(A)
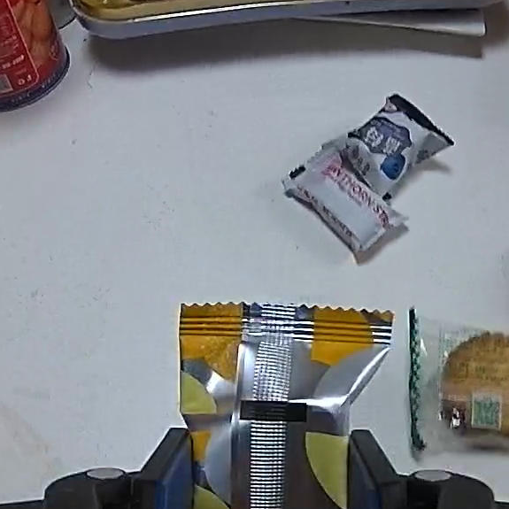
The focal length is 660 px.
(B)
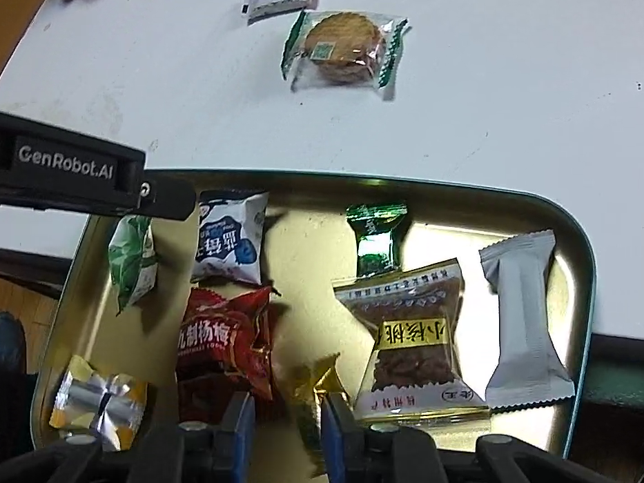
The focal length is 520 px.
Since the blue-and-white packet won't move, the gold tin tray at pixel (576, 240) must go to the left in the image to meet it.
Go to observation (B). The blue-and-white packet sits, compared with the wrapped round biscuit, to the left in the photo.
